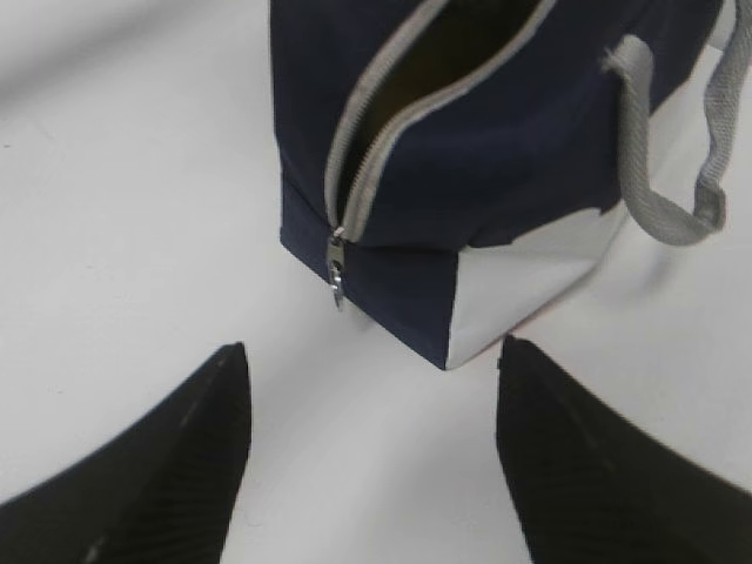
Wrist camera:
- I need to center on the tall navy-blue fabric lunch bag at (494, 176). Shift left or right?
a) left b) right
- b
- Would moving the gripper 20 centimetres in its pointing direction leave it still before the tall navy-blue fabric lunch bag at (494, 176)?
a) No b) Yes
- a
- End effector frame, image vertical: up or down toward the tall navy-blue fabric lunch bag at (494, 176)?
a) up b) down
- a
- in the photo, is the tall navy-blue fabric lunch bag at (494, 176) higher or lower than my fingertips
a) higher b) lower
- a
